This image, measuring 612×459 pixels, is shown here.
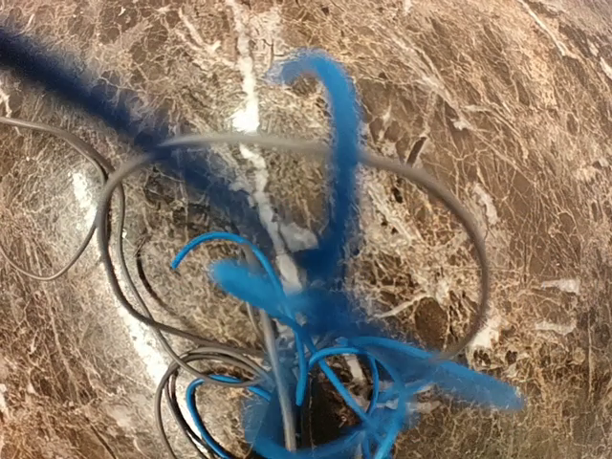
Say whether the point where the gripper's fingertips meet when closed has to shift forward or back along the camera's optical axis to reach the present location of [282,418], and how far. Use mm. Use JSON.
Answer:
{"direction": "back", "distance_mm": 22}

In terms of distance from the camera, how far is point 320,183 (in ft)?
0.348

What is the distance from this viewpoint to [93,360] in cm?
10.2

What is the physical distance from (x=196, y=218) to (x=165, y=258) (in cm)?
1.7

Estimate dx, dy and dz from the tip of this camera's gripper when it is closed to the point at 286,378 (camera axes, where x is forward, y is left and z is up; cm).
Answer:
(0.3, 0.4, 0.5)

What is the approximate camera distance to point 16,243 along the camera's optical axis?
0.108m

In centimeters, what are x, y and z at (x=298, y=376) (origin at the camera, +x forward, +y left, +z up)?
(9.7, -0.1, -4.6)

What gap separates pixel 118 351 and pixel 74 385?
3.1cm

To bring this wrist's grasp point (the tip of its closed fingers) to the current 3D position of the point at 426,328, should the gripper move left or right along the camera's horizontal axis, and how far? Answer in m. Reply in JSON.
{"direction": "right", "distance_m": 0.043}

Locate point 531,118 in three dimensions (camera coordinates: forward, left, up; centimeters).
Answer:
(10.6, -9.7, 4.6)

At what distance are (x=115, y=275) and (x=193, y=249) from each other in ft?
0.108

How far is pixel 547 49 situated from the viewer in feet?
0.360

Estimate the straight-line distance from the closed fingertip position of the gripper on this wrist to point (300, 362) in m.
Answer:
0.011

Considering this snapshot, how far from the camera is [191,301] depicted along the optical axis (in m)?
0.103

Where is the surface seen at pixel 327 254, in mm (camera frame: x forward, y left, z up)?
(103, -10, -8)

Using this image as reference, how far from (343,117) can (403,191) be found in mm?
33

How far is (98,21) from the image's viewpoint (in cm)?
12.0

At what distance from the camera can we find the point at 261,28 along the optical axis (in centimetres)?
11.4

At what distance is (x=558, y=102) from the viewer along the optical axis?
0.106 metres

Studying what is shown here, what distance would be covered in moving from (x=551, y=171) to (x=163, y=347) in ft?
0.529

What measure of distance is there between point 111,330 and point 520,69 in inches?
7.78

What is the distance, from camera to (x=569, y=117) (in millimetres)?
106
